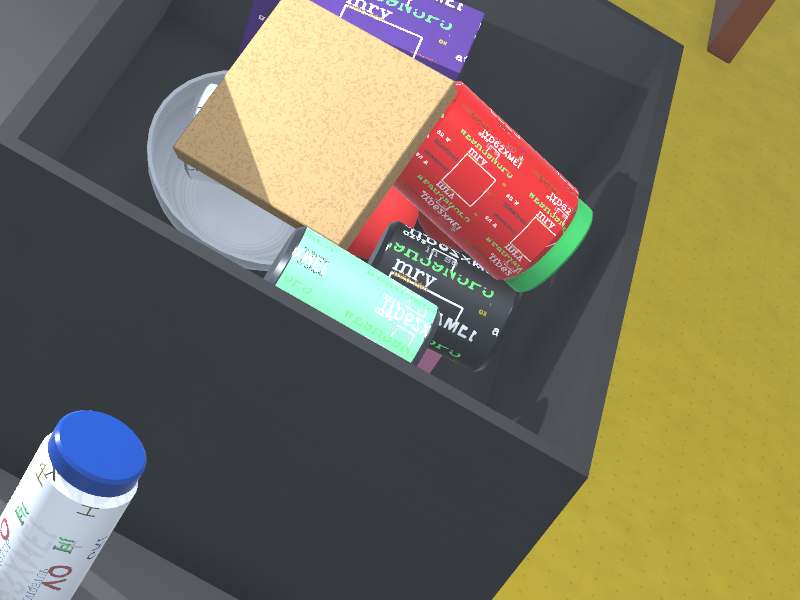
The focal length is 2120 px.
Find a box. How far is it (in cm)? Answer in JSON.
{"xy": [315, 120], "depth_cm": 141.7}
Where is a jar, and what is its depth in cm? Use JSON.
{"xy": [67, 505], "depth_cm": 120.0}
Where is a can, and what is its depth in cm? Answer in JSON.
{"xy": [453, 290], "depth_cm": 153.6}
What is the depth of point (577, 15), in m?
1.739
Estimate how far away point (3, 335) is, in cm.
128.6
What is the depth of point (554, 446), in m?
1.258
